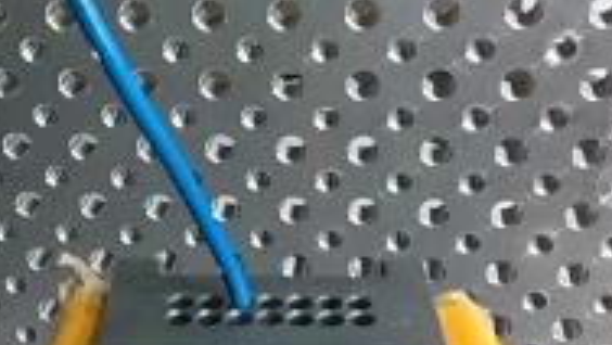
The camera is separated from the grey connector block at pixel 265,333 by 11.4 cm.
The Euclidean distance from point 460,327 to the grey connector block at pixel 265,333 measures 2.7 cm.
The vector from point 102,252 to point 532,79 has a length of 13.7 cm.
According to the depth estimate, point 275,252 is 29.2 cm from the camera.
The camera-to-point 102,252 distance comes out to 29.9 cm.
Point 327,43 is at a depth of 26.1 cm.
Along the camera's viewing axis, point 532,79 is 25.9 cm out.
